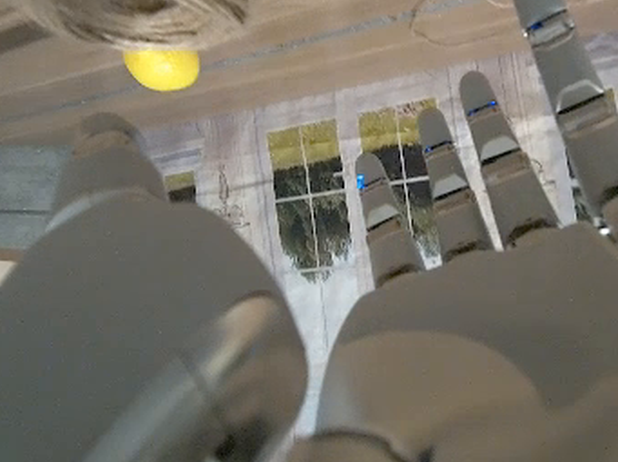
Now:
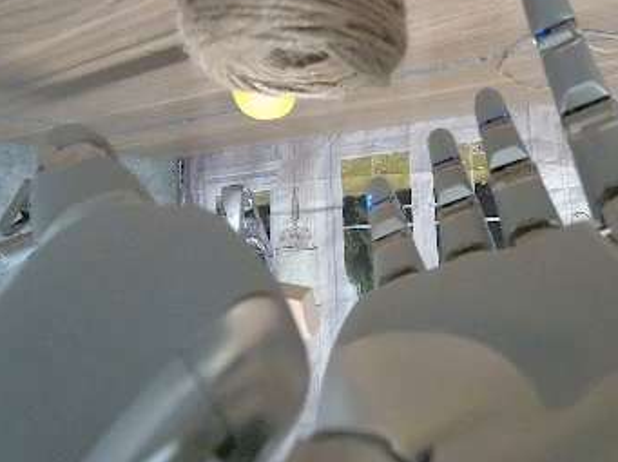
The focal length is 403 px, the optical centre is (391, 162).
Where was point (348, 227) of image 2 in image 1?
[280, 200]
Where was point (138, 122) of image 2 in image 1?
[28, 105]
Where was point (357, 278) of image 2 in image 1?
[294, 250]
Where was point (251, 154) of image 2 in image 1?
[169, 134]
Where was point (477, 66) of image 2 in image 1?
[389, 26]
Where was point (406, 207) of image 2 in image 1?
[337, 174]
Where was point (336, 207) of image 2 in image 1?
[266, 181]
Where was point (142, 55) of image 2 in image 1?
[12, 25]
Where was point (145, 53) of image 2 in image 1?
[16, 23]
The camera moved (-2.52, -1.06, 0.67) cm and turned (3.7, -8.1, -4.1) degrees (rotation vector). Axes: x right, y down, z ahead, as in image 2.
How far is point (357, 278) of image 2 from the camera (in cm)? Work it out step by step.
Same point in image 1: (294, 250)
Lens distortion: small, but non-square pixels can throw off triangulation
Depth by eye ≈ 78.3 cm
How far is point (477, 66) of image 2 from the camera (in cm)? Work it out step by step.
Same point in image 1: (389, 26)
Lens distortion: small, but non-square pixels can throw off triangulation
Depth by eye ≈ 46.4 cm
